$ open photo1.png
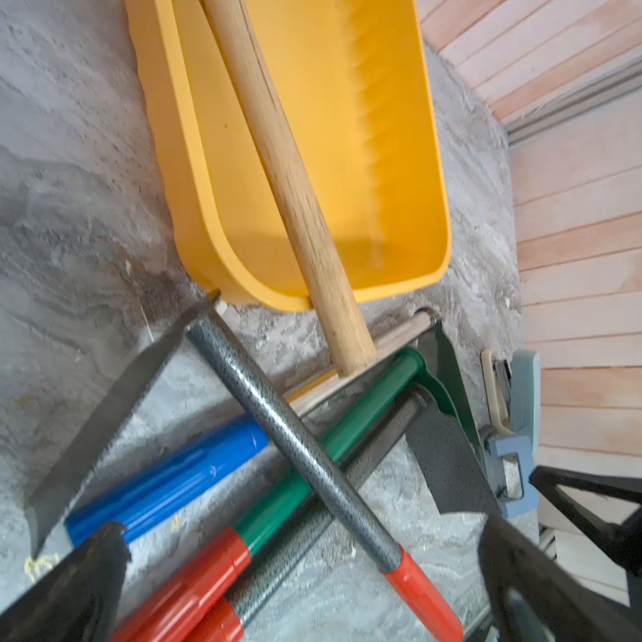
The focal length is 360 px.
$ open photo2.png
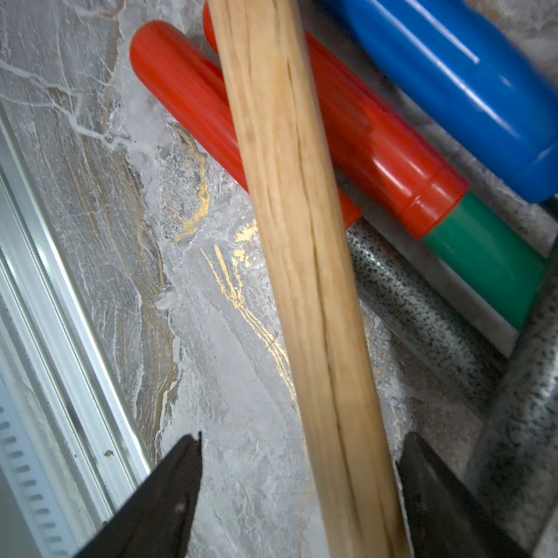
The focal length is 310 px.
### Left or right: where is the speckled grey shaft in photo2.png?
right

